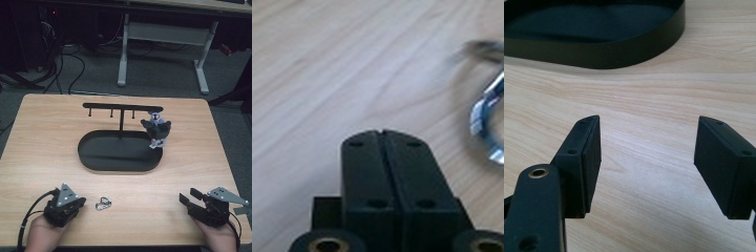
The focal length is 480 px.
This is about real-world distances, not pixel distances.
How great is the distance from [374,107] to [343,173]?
0.166ft

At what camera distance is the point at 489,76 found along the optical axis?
14.5 cm

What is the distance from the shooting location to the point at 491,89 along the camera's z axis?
13.2 cm

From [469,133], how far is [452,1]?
4.9 cm

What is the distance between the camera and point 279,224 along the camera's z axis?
115 millimetres

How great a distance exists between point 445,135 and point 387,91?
0.068 feet

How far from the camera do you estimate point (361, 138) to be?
0.329ft

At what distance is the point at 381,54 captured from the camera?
145 mm

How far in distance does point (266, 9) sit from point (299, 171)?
0.057 meters

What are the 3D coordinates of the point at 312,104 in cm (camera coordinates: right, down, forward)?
(-1.9, -0.6, 13.4)

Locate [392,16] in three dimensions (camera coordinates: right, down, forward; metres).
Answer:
(0.004, -0.034, 0.153)

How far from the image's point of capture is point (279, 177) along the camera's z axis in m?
0.122

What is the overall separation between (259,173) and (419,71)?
55 mm

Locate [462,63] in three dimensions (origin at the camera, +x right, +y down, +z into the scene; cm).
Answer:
(2.5, -1.9, 14.7)

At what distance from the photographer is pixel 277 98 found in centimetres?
13.4

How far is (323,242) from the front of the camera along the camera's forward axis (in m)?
0.071

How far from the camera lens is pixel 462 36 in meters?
0.152
